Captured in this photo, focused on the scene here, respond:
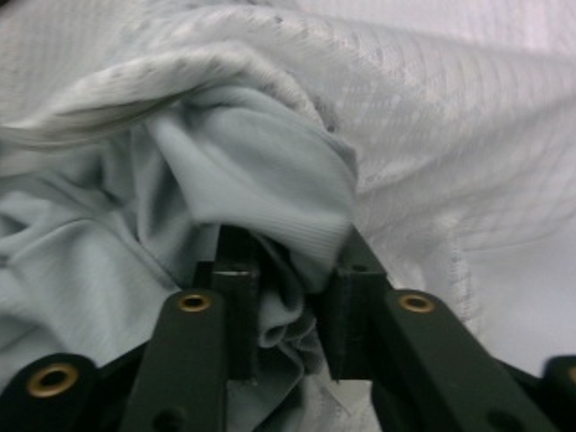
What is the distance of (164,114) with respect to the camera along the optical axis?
8.3 cm

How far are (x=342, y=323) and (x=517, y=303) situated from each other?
0.364 feet

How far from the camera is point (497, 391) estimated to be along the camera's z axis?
0.174 ft

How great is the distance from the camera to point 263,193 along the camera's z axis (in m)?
0.079

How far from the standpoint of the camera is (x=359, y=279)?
0.247 feet

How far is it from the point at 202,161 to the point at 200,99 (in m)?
0.015

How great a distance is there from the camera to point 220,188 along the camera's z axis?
0.256 ft

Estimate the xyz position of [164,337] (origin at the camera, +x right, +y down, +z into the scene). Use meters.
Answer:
(-0.019, 0.019, 0.058)

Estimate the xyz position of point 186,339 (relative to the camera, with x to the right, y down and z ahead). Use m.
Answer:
(-0.016, 0.019, 0.058)

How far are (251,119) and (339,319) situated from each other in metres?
0.043

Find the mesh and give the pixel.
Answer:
(454, 117)

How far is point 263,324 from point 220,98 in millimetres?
48

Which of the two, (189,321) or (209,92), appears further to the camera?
(209,92)

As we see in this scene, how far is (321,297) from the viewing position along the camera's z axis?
3.23 inches

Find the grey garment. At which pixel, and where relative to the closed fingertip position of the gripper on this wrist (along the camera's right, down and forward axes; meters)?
(247, 170), offset (-0.006, -0.016, -0.033)

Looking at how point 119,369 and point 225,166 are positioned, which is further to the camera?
point 225,166

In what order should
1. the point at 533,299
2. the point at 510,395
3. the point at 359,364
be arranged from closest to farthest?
the point at 510,395, the point at 359,364, the point at 533,299

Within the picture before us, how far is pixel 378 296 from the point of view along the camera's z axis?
7.5 cm

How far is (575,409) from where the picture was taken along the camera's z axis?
56 mm
